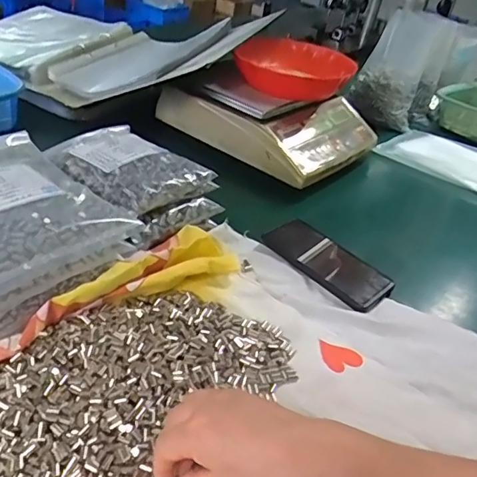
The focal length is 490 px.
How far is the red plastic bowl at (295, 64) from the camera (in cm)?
86.2
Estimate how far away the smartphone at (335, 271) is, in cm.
60.3
